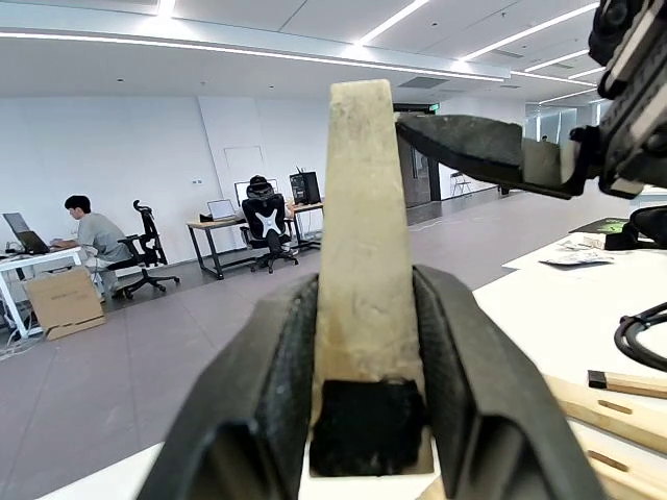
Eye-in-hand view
the surface at (x=345, y=210) compared to the surface at (x=498, y=167), nearer: the surface at (x=345, y=210)
the surface at (x=430, y=349) distance to camera: 74 mm
the surface at (x=376, y=252) or the surface at (x=430, y=382) in front: the surface at (x=430, y=382)
Distance (the surface at (x=376, y=252), the surface at (x=345, y=210)): 19 mm
distance from camera to the surface at (x=336, y=235): 100 mm
the surface at (x=581, y=375) distance from lens: 378 mm
